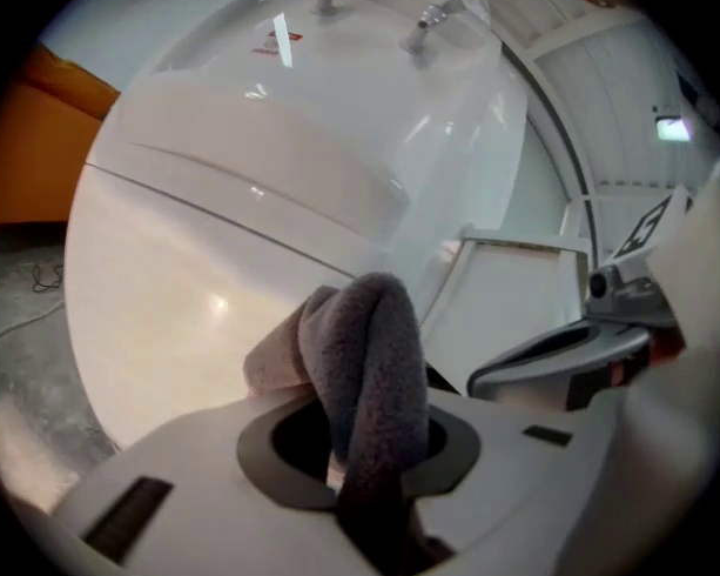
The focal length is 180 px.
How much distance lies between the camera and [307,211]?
553mm

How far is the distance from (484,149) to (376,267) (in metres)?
0.89

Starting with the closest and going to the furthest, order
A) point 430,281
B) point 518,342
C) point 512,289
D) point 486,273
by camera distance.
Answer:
point 518,342 < point 512,289 < point 486,273 < point 430,281

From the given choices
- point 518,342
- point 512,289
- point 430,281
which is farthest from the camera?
point 430,281

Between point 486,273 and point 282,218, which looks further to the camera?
point 486,273

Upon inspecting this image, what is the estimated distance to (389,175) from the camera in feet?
1.97

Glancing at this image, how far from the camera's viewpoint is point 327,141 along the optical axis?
1.673 feet

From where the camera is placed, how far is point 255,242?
51.9 cm

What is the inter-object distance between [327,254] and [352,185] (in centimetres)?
26.4

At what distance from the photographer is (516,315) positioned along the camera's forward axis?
470mm

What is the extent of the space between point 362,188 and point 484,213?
0.66 m

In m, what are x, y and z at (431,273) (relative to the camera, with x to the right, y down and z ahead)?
(0.316, -0.066, 0.749)

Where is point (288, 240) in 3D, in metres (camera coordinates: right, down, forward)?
(-0.238, -0.159, 0.555)

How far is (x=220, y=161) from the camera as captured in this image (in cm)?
42.6

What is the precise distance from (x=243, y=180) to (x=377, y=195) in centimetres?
46.2

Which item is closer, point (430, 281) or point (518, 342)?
point (518, 342)

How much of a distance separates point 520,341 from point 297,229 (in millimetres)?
804

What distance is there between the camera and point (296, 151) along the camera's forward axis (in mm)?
489

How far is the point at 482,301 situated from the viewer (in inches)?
23.54

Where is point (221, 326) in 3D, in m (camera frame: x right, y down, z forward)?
(-0.492, 0.134, 0.525)

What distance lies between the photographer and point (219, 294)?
507mm

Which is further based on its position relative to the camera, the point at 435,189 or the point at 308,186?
the point at 435,189

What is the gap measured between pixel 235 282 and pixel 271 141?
1.610ft
